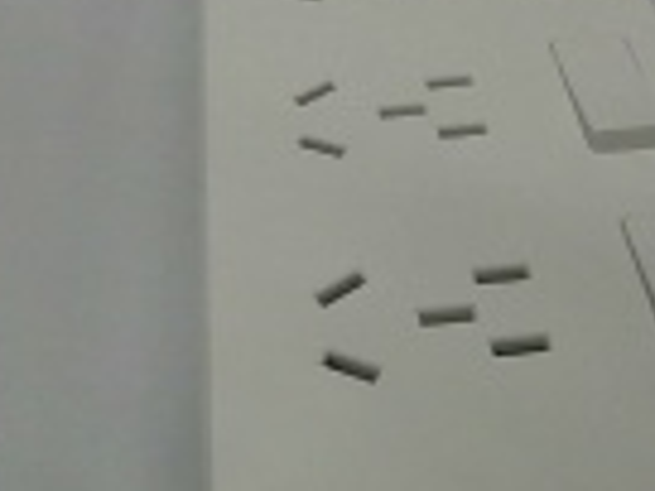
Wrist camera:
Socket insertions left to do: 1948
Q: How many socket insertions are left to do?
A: There are 1948 socket insertions left to do.
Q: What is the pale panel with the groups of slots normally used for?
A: Plugging in electrical devices
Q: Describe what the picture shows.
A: A blurry close-up of a pale panel with two groups of dark socket slots, parts of raised rectangular pieces at the right edge, and a plain grey area on the left.
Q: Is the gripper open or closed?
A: The gripper isn't visible in this photo, so I can't tell.
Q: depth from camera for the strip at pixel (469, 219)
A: 15.8 cm
